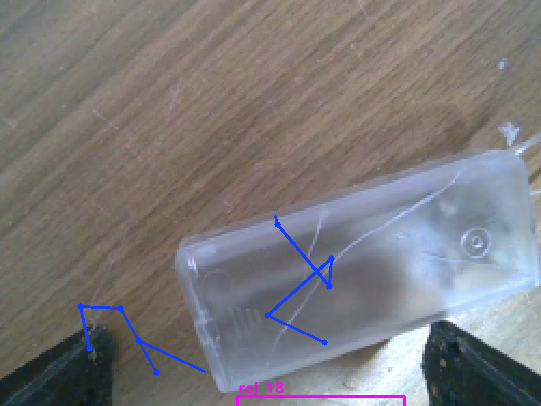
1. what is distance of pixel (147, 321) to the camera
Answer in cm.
9.8 cm.
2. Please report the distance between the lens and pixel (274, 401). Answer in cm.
10.5 cm.
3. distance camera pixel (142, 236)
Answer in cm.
9.5 cm.
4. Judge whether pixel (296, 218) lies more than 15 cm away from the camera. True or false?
False.
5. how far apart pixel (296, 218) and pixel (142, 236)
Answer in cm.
3.7 cm.
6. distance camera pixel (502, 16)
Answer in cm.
10.0 cm.
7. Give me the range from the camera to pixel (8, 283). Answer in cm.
9.2 cm.
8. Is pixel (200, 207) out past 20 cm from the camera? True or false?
False.
